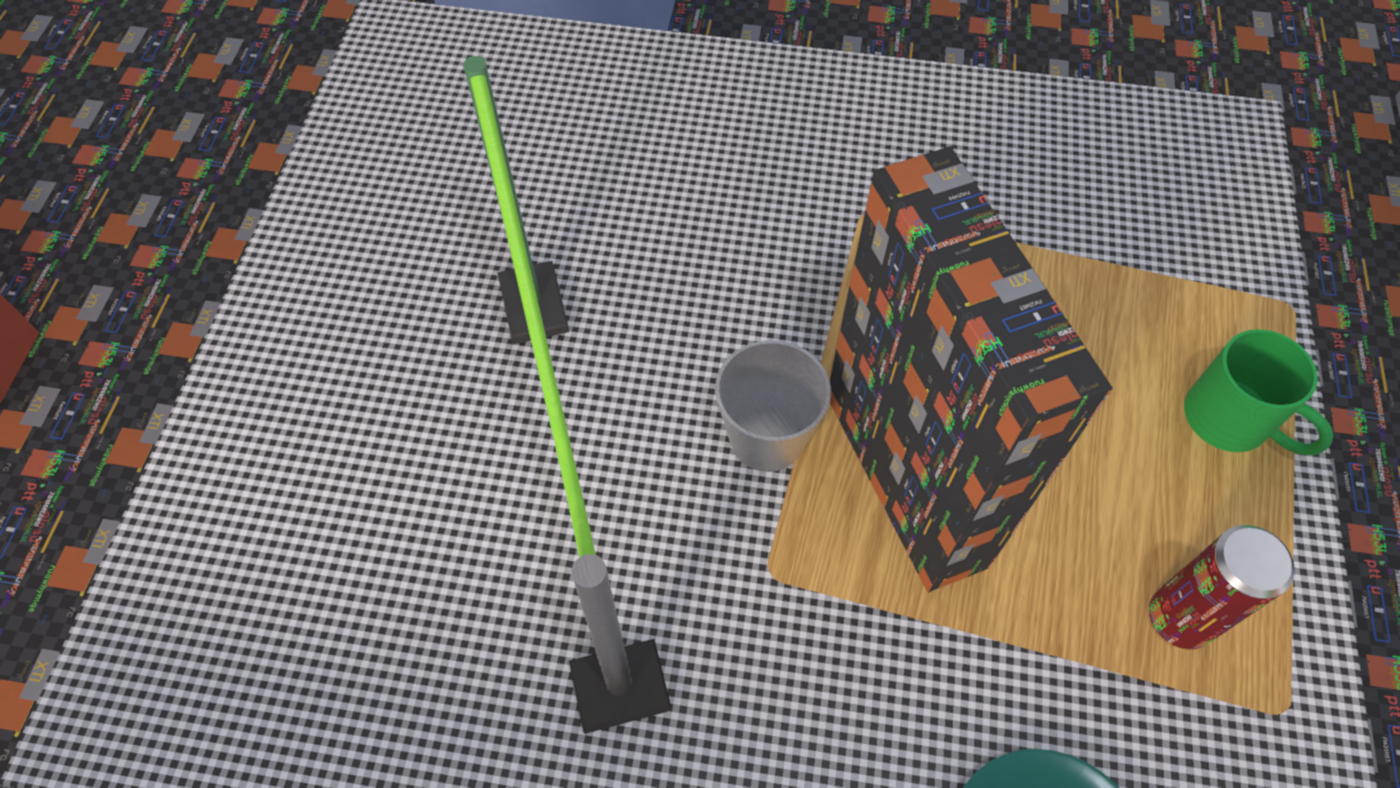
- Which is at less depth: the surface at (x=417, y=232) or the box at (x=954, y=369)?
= box at (x=954, y=369)
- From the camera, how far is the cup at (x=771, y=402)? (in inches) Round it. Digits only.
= 37
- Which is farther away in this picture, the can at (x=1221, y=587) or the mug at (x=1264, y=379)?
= mug
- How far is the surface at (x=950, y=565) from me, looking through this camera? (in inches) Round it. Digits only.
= 32
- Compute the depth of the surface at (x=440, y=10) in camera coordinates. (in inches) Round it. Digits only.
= 47
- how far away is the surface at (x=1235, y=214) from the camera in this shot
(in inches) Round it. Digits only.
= 41
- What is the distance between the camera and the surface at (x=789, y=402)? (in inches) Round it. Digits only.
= 36
